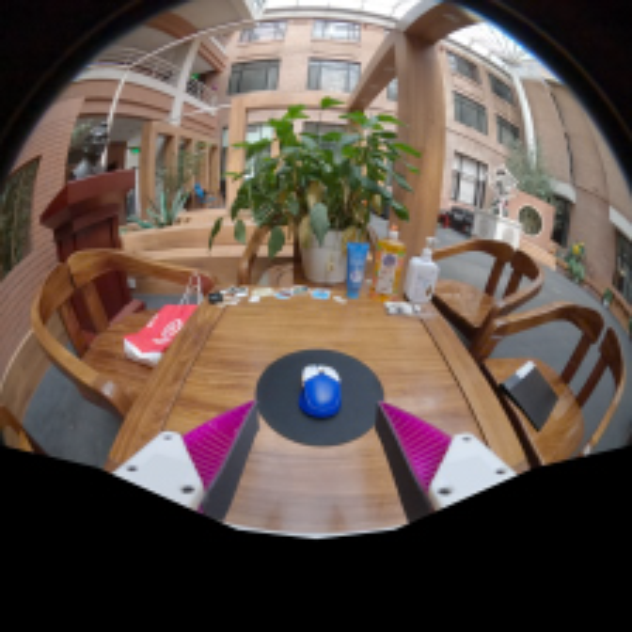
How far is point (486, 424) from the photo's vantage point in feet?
1.054

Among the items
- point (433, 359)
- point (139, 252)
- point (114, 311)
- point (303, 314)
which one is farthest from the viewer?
point (139, 252)

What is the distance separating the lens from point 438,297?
1.155 m

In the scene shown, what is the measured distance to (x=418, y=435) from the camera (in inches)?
4.27

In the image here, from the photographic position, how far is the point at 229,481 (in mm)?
86

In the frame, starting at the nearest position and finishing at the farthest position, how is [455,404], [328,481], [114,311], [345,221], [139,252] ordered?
1. [328,481]
2. [455,404]
3. [345,221]
4. [114,311]
5. [139,252]

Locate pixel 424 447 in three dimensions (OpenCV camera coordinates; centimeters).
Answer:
(5.1, 6.2, 9.6)

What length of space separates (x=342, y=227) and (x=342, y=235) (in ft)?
0.197

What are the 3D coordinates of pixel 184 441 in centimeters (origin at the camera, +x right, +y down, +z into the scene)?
(-6.2, 5.9, 9.2)

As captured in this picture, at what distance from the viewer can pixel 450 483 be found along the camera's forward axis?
0.062 m

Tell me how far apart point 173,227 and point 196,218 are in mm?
715

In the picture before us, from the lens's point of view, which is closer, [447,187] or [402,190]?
[402,190]

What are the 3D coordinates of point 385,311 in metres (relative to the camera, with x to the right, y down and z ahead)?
(0.186, -0.010, 0.651)

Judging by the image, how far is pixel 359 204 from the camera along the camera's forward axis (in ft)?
3.384

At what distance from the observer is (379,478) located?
26.4cm

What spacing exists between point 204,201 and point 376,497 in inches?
292.72

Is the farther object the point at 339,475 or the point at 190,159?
the point at 190,159

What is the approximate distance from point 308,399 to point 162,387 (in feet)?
0.867

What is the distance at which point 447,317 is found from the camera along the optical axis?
1108 millimetres

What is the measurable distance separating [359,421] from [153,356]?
58.8 centimetres

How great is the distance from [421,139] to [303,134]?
1025 millimetres

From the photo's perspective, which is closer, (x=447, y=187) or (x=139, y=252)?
(x=139, y=252)

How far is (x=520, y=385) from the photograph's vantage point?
58.1cm
